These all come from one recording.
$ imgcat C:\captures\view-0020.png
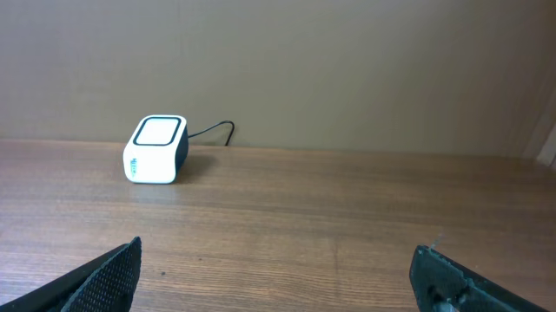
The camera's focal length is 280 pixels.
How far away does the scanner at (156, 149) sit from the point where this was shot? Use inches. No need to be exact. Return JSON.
{"estimate_in": 19}
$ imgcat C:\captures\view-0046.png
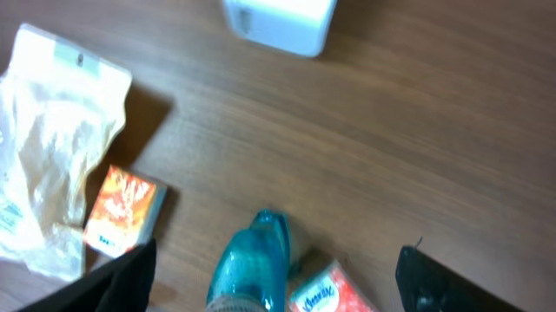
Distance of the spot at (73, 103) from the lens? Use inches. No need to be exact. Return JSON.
{"estimate_in": 10}
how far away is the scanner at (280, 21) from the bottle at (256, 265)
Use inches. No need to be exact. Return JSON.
{"estimate_in": 8}
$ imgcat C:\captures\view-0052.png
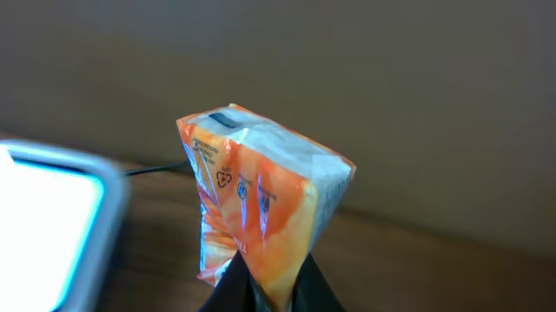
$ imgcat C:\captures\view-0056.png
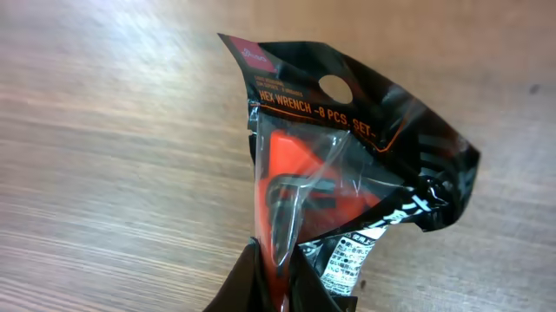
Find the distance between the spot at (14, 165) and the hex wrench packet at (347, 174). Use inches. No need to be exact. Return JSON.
{"estimate_in": 8}
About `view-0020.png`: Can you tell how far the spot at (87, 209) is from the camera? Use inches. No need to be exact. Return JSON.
{"estimate_in": 17}
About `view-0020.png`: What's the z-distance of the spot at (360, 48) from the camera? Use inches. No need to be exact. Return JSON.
{"estimate_in": 21}
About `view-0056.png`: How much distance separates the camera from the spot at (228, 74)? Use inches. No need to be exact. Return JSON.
{"estimate_in": 6}
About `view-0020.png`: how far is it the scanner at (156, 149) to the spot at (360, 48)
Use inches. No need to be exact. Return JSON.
{"estimate_in": 17}
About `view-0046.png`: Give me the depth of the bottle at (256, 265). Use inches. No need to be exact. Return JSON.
{"estimate_in": 5}
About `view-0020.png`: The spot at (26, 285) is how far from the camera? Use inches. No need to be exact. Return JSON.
{"estimate_in": 12}
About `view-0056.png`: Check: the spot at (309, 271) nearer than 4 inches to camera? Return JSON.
{"estimate": true}
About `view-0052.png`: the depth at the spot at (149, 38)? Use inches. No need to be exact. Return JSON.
{"estimate_in": 7}
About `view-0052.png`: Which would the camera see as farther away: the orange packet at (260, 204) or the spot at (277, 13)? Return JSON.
{"estimate": "spot at (277, 13)"}
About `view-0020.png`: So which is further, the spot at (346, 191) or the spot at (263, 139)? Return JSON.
{"estimate": "spot at (263, 139)"}
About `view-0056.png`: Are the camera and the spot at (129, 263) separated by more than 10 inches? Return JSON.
{"estimate": false}
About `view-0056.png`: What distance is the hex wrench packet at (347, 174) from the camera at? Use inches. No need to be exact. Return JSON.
{"estimate_in": 4}
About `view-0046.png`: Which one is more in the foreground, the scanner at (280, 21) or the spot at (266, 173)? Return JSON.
{"estimate": "scanner at (280, 21)"}
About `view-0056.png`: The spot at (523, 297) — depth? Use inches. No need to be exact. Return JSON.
{"estimate_in": 6}
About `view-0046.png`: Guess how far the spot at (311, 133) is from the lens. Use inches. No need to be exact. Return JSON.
{"estimate_in": 11}
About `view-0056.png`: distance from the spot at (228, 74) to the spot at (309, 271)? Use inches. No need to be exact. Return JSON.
{"estimate_in": 4}
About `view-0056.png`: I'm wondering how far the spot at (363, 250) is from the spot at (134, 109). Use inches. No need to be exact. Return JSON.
{"estimate_in": 6}
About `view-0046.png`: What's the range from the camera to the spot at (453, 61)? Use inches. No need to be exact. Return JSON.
{"estimate_in": 10}
